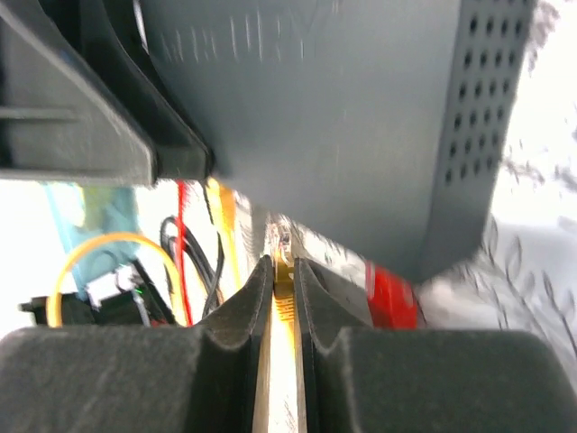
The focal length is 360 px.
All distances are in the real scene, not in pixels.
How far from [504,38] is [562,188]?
31 mm

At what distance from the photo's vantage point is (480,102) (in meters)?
0.06

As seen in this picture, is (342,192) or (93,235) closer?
(342,192)

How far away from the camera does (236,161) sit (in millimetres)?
121

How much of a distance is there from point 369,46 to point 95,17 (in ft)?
0.46

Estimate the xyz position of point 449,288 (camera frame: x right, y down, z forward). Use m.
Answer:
(0.043, 0.018, 0.095)

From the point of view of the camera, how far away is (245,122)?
0.11 meters

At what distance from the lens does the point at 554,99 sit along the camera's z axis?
0.214ft

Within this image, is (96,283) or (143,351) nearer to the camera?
(143,351)

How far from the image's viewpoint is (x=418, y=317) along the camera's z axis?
0.11 meters

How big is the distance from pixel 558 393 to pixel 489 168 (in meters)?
0.05

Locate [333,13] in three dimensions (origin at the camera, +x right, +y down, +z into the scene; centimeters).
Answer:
(0.9, -4.1, 7.0)

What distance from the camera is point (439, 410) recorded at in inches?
1.17

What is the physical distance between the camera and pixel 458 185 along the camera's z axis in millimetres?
67

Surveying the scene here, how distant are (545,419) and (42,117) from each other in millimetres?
148

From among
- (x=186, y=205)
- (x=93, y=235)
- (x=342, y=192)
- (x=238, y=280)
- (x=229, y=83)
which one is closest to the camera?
(x=342, y=192)

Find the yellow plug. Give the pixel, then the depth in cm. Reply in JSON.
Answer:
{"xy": [282, 311], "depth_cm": 13.5}

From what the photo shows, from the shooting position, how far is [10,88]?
124 mm

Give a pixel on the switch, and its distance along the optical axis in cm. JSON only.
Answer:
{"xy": [334, 117], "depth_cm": 7.7}
